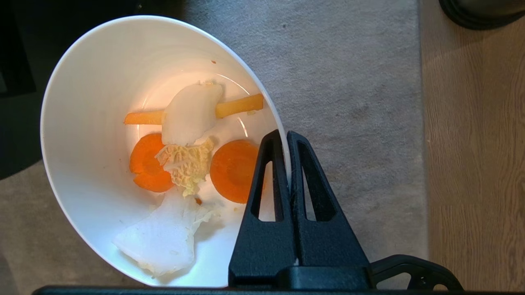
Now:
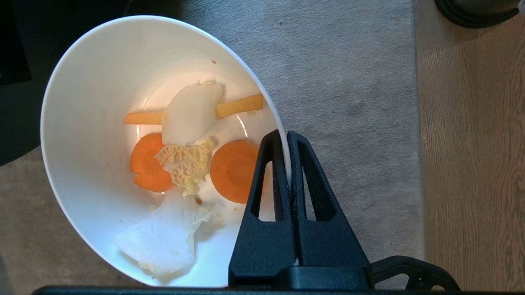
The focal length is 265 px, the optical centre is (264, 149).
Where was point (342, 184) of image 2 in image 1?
[346, 187]
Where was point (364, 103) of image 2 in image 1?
[368, 106]
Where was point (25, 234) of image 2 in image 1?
[29, 237]
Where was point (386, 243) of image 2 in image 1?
[390, 245]
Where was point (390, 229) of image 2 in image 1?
[394, 231]
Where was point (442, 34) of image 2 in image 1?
[447, 36]
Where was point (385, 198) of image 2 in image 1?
[389, 200]
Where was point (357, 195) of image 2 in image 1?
[361, 198]
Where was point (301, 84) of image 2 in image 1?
[304, 87]
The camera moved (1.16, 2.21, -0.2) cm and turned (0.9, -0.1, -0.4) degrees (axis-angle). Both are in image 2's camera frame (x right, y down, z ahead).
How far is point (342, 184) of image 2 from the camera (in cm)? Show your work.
Same point in image 1: (346, 187)
Lens distortion: small
Corrected for the turn = (346, 187) rotated by (-0.9, 0.1, 0.4) degrees = (346, 192)
Disparity in y = 192 - 184 = 8 px, too small to triangulate
Depth ≈ 74.9 cm
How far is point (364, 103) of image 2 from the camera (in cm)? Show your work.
Same point in image 1: (368, 106)
Lens distortion: small
Corrected for the turn = (368, 106) rotated by (-0.9, 0.1, 0.4) degrees = (369, 111)
Disparity in y = 111 - 103 = 8 px, too small to triangulate
Depth ≈ 70.6 cm
